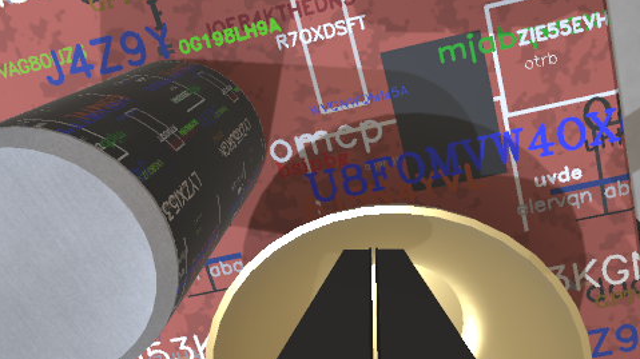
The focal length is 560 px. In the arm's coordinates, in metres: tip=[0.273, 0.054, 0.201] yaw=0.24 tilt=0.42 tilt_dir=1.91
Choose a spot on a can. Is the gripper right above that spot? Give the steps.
Can: at (92, 218)
Going straight down, the gripper lands at: (383, 132)
Gap right in the image ≈ -0.069 m
Gap up in the image ≈ 0.012 m (measured in the arm's xy plane; from this camera angle, the point appears below the landing spot)
Image right, in the arm's axes = (cos(yaw), sin(yaw)) = (cos(0.24), sin(0.24)) = (0.971, 0.238)
Image up, in the arm's axes = (-sin(yaw), cos(yaw)) = (-0.238, 0.971)
Move = gap right × image right + gap up × image up = -0.069 × (0.971, 0.238) + 0.012 × (-0.238, 0.971) = (-0.070, -0.005) m
Goal = tip + move = (0.273, 0.054) + (-0.070, -0.005) = (0.203, 0.049) m
Length of the move = √((-0.070)² + (-0.005)²) = 0.070 m
Lined up (within 0.02 m)? 0.070 ≥ 0.02, so no
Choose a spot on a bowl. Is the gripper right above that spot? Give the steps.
Bowl: at (464, 278)
Going straight down, the gripper lands at: (383, 132)
Gap right in the image ≈ 0.037 m
Gap up in the image ≈ -0.068 m
Image right, in the arm's axes = (cos(yaw), sin(yaw)) = (cos(0.24), sin(0.24)) = (0.971, 0.238)
Image up, in the arm's axes = (-sin(yaw), cos(yaw)) = (-0.238, 0.971)
Move = gap right × image right + gap up × image up = 0.037 × (0.971, 0.238) + (-0.068) × (-0.238, 0.971) = (0.052, -0.057) m
Goal = tip + move = (0.273, 0.054) + (0.052, -0.057) = (0.325, -0.003) m
Length of the move = √(0.052² + (-0.057)²) = 0.077 m
Lined up (within 0.02 m)? 0.077 ≥ 0.02, so no
